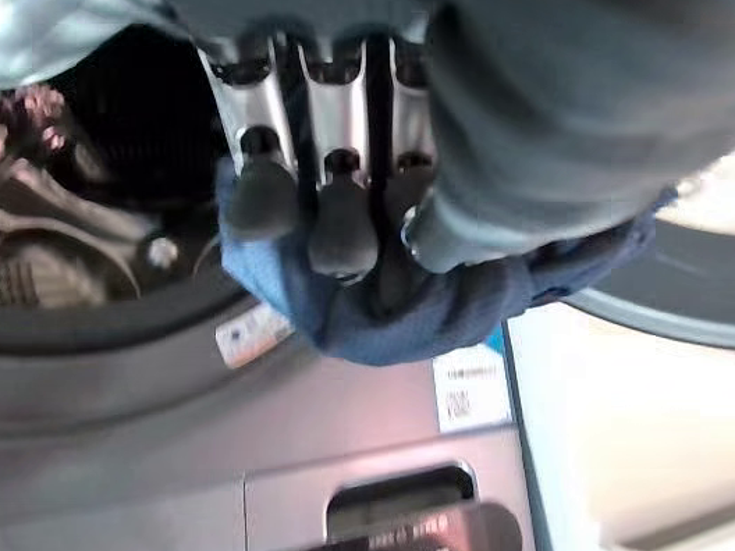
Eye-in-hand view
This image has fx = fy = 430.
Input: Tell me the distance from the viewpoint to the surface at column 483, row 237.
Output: ~8.2 cm
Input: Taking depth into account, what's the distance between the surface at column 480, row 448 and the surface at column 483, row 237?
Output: ~26.9 cm
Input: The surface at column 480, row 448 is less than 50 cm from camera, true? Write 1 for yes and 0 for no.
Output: 1
